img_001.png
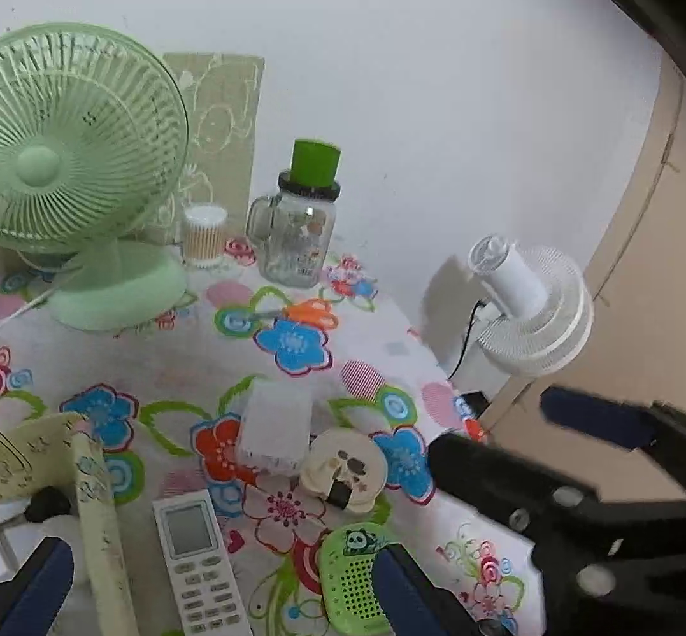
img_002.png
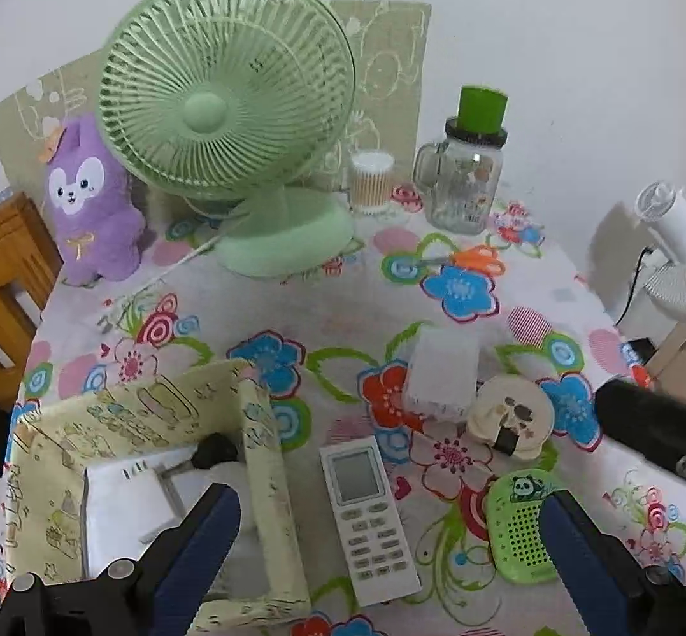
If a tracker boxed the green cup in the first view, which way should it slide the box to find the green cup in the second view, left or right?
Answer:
Right.
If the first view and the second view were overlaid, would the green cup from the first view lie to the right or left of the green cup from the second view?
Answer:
Left.
